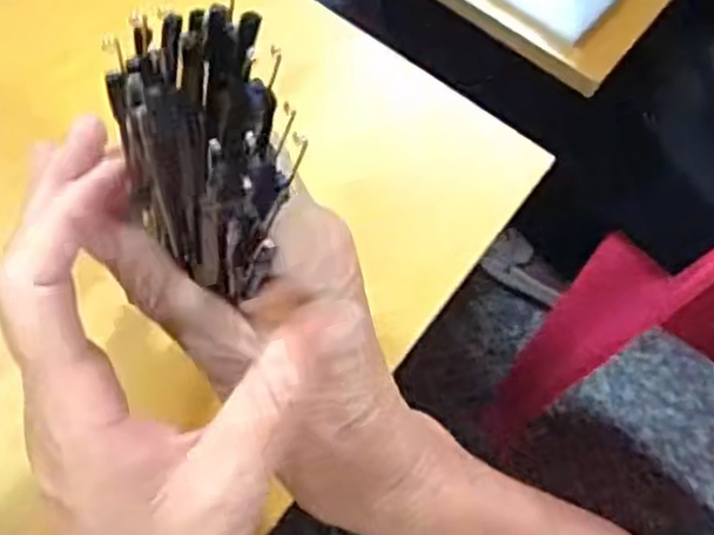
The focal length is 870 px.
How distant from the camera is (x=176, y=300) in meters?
0.262

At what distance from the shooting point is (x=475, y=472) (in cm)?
28.3

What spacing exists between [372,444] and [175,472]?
6.3cm

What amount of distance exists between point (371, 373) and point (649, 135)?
14.34 inches

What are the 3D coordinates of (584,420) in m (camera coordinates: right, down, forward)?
(0.227, 0.152, 0.911)

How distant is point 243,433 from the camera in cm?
23.4

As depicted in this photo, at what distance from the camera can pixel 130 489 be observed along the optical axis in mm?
230

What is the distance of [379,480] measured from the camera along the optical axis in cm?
26.8

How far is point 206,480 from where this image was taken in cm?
23.3

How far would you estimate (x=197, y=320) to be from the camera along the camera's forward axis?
260 millimetres

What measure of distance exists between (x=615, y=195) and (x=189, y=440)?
456 mm

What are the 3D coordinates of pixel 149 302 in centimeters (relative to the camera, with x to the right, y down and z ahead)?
(-6.4, 1.0, 26.4)

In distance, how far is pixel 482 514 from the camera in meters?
0.278

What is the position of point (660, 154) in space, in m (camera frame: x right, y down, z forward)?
(0.194, -0.074, 0.564)

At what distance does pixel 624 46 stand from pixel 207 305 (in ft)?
1.107

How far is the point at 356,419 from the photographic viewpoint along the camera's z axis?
265mm
